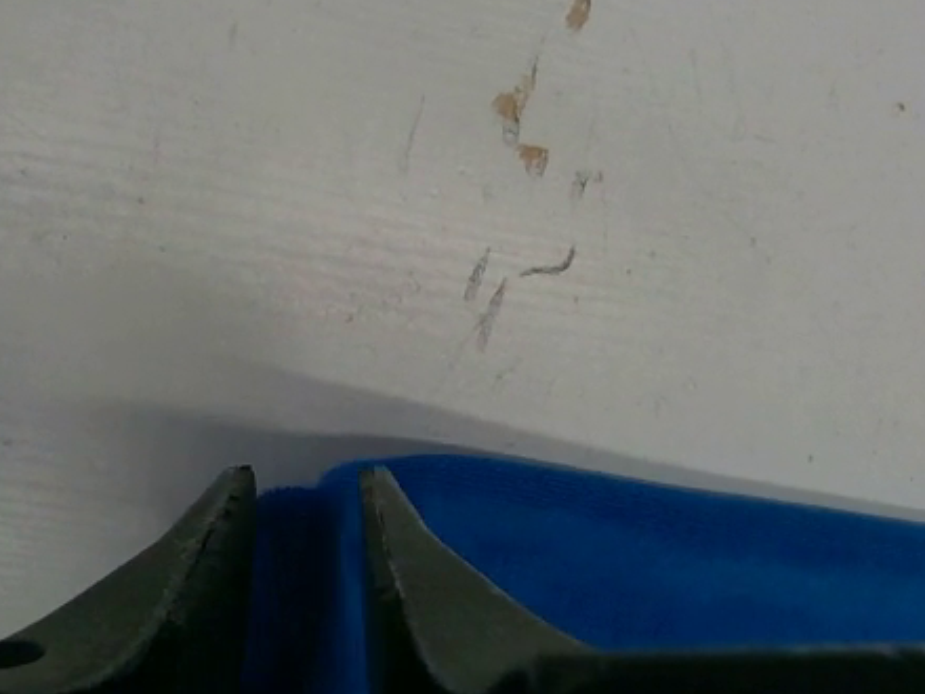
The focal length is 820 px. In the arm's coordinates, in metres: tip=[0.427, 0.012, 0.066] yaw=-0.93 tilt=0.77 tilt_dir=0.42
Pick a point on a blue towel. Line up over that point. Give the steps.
Blue towel: at (677, 547)
Going straight down, the gripper lands at: (272, 425)
Offset right in the picture ≈ 0.107 m
Offset up in the picture ≈ -0.036 m
Picture right, in the arm's axes = (cos(yaw), sin(yaw)) = (cos(-0.93), sin(-0.93)) = (0.598, -0.802)
Picture up, in the arm's axes = (-sin(yaw), cos(yaw)) = (0.802, 0.598)
Move = offset right × picture right + offset up × picture up = 0.107 × (0.598, -0.802) + (-0.036) × (0.802, 0.598) = (0.035, -0.107) m
Target = tip + move = (0.427, 0.012) + (0.035, -0.107) = (0.462, -0.095) m
Distance to move = √(0.035² + (-0.107)²) = 0.113 m
Lined up already (within 0.02 m)? 0.113 ≥ 0.02, so no
